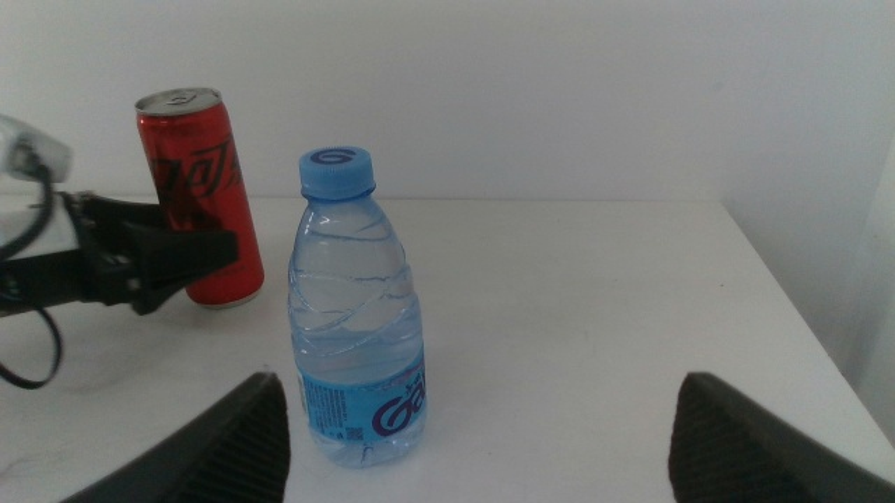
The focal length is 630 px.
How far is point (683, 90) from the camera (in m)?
0.583
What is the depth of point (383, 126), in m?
0.618
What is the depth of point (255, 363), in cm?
41.2
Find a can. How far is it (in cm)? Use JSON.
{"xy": [203, 197], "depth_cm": 42.9}
